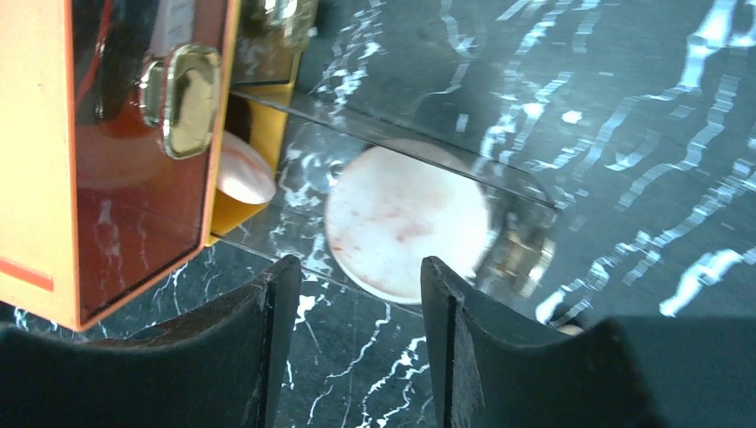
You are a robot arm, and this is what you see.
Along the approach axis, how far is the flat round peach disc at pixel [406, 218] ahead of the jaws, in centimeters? 5.0 centimeters
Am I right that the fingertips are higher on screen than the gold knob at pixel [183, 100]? no
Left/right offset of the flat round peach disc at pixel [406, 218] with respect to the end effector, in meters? right by 0.023 meters
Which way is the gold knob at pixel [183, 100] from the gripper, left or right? left
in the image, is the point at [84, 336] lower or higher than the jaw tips lower
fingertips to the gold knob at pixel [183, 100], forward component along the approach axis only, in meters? 0.029 meters
